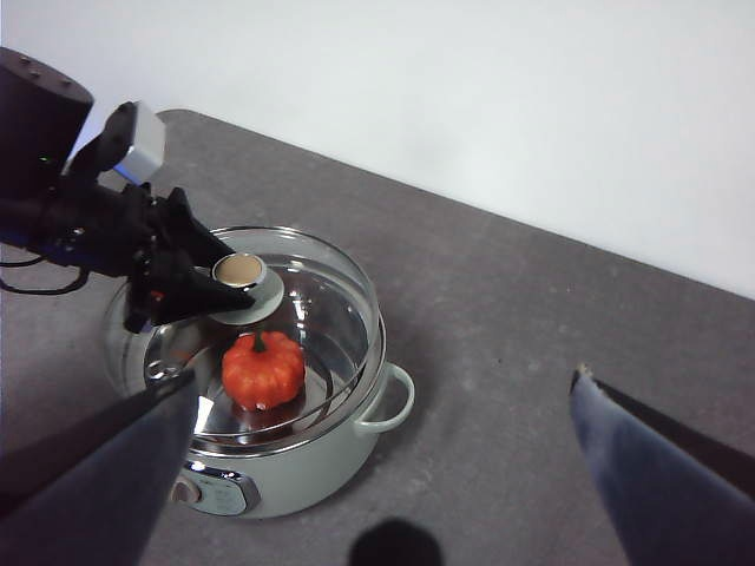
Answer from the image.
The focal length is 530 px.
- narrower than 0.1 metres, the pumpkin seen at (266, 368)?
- yep
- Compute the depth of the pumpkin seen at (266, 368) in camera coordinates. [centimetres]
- Its depth is about 51.6 centimetres.
